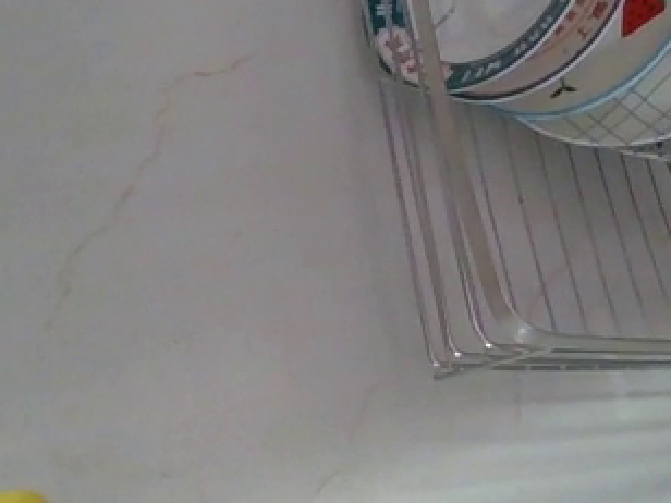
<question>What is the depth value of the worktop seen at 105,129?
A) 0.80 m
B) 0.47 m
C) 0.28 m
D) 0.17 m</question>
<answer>B</answer>
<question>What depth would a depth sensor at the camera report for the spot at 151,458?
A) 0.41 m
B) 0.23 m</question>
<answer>A</answer>
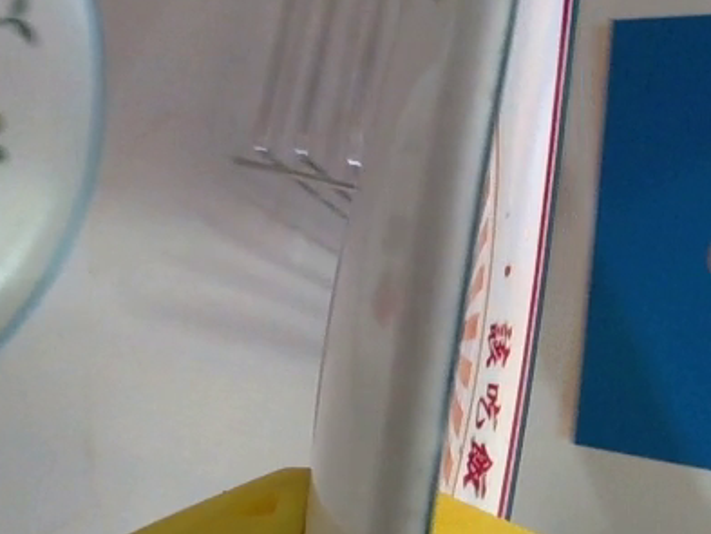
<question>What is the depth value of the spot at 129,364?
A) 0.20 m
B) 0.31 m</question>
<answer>B</answer>
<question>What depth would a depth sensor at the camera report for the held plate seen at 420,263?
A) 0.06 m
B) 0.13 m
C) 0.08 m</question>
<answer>A</answer>
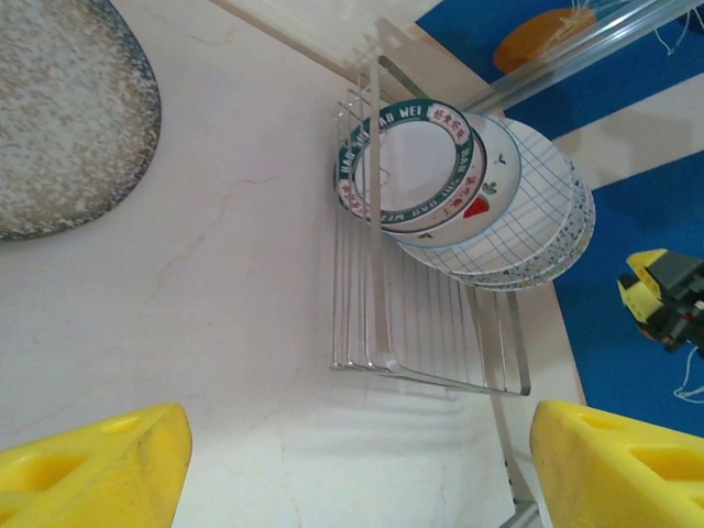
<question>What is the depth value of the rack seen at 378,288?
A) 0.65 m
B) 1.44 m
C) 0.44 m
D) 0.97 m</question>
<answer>C</answer>
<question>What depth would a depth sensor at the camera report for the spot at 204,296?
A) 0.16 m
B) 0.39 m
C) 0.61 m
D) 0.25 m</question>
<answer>B</answer>
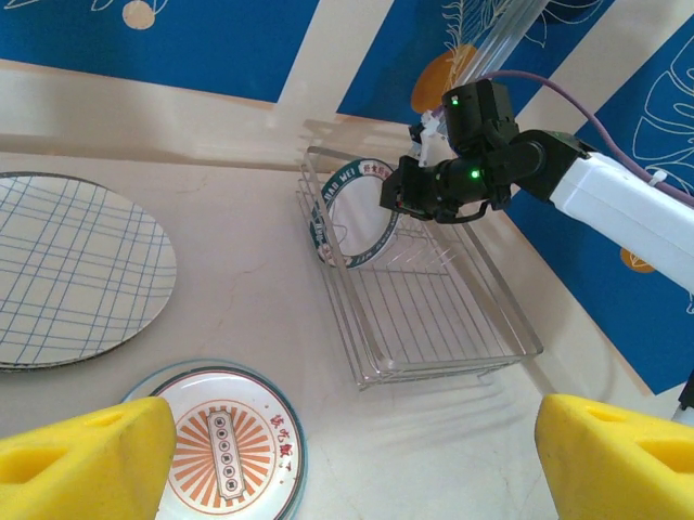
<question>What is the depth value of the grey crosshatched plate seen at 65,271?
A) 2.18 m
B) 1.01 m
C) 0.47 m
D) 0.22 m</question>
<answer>C</answer>
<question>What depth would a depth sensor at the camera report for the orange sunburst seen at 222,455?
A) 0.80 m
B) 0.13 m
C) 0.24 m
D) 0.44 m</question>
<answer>D</answer>
